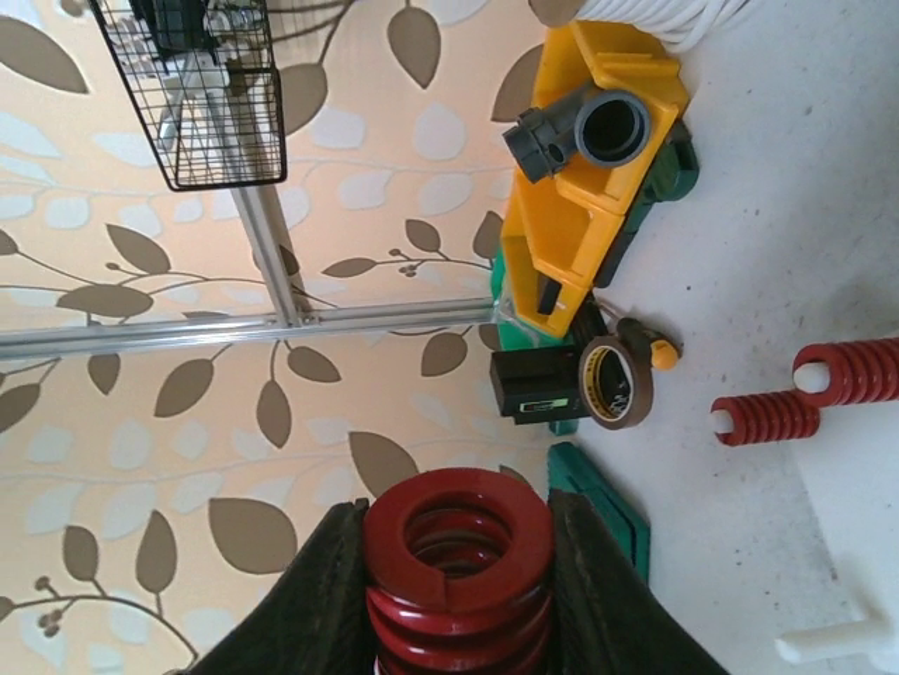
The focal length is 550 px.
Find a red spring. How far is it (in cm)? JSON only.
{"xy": [457, 537], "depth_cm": 10.0}
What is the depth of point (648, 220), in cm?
52.4
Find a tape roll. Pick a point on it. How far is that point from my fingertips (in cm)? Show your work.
Where the fingertips would meet: at (450, 523), depth: about 9.6 cm
Tape roll: at (615, 380), depth: about 59.6 cm
Forward = object depth - fingertip depth = 59.6 - 9.6 = 50.0 cm
Right of the fingertips: about 18.6 cm
Down from the fingertips: about 1.6 cm
Distance = sqrt(forward^2 + right^2 + down^2) = sqrt(50.0^2 + 18.6^2 + 1.6^2) = 53.4 cm
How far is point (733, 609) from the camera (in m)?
0.434
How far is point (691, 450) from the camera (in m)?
0.481
